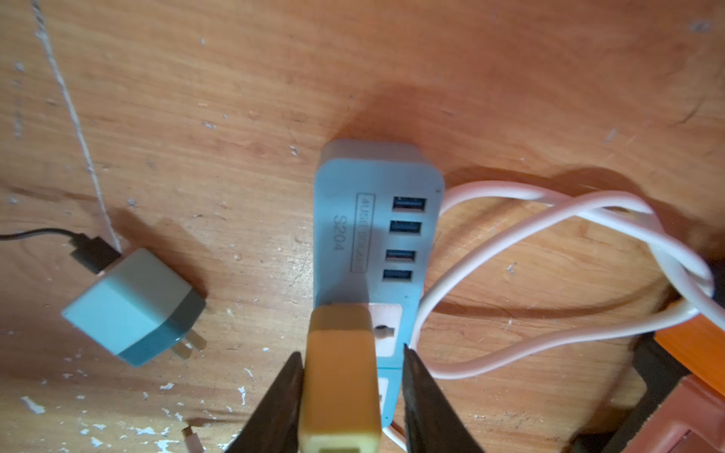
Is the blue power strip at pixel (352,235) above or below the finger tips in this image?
Above
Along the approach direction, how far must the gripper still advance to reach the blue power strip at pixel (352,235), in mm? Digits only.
22
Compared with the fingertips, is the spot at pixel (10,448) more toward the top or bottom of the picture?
Bottom
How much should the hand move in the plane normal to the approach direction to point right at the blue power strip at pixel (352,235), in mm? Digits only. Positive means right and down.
[-1, -40]
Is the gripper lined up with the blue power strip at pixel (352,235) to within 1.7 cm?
No
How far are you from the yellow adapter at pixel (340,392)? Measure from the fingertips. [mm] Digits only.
16
